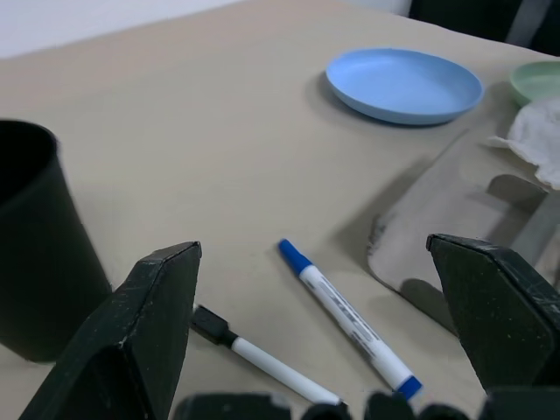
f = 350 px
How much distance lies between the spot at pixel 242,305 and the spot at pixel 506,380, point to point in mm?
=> 161 mm
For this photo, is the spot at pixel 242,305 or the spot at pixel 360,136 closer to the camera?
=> the spot at pixel 242,305
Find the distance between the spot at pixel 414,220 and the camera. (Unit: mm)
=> 267 mm
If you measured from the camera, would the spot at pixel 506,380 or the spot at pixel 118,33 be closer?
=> the spot at pixel 506,380
